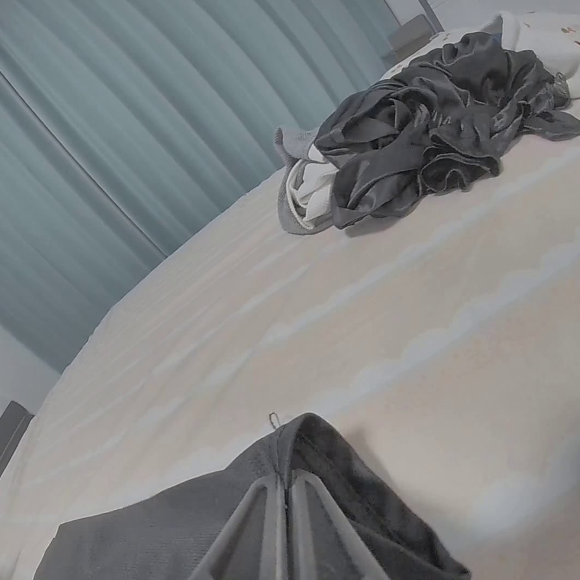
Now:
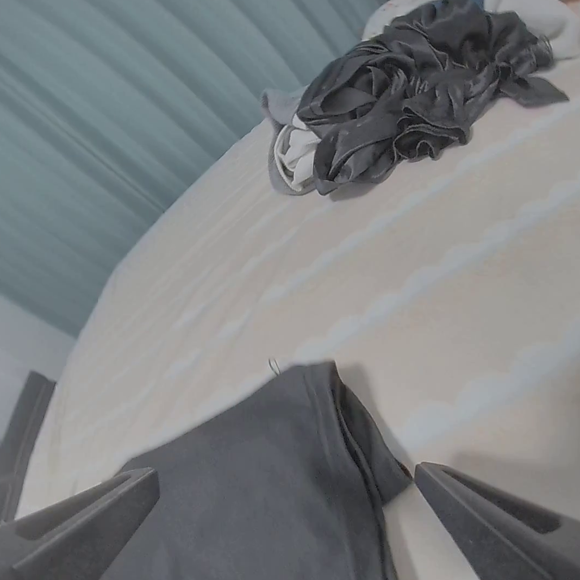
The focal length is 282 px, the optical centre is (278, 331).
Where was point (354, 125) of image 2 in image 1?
[376, 154]
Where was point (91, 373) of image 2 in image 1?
[65, 411]
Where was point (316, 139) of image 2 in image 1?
[334, 170]
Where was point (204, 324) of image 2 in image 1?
[191, 367]
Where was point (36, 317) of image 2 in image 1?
[25, 346]
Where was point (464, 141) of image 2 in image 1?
[496, 172]
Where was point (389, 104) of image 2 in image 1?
[412, 136]
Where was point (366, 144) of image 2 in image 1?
[390, 173]
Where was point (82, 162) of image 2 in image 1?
[92, 198]
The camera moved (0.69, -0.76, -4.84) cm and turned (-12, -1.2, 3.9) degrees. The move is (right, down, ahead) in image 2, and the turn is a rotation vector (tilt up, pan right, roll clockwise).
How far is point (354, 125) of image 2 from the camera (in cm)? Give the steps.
Same point in image 1: (376, 154)
Lens distortion: too large to triangulate
Depth by eye ≈ 22.5 cm
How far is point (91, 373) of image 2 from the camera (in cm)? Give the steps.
Same point in image 1: (65, 411)
Lens distortion: too large to triangulate
Depth by eye ≈ 60.5 cm
